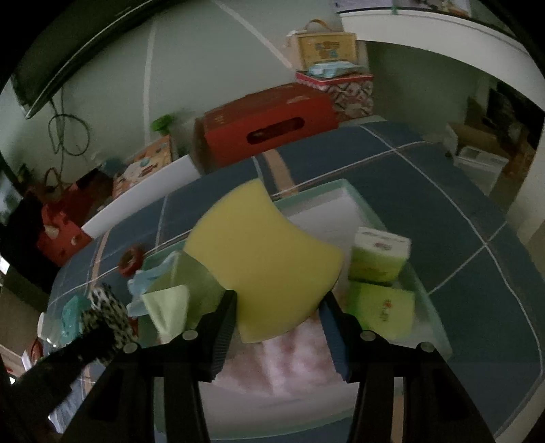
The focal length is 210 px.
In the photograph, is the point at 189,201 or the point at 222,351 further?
the point at 189,201

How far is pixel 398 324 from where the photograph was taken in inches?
5.70

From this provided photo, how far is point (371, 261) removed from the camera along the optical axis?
0.513 ft

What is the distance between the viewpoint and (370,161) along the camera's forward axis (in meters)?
0.296

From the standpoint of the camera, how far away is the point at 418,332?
15.1 cm

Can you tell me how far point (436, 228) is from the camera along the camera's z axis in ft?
0.658

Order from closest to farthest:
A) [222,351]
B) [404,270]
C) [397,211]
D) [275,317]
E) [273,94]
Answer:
[222,351] → [275,317] → [404,270] → [397,211] → [273,94]

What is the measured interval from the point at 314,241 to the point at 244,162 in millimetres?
324

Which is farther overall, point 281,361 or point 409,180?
point 409,180

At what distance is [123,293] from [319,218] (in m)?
0.327

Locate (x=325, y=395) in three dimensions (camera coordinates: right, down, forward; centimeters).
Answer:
(4.4, 13.8, 14.6)

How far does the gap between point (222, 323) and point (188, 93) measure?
2.371ft

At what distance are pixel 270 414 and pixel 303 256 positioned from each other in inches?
6.15

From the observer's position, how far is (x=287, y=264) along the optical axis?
0.114 metres

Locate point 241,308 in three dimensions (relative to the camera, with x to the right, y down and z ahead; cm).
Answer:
(-2.0, 3.9, 11.4)

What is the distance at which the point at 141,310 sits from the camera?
202 mm

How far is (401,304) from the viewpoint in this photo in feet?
0.501

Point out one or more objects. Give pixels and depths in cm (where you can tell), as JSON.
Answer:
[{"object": "green cloth", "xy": [174, 306], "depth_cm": 15.8}, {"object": "pink cloth", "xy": [293, 354]}, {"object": "yellow sponge", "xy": [264, 259], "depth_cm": 11.9}]
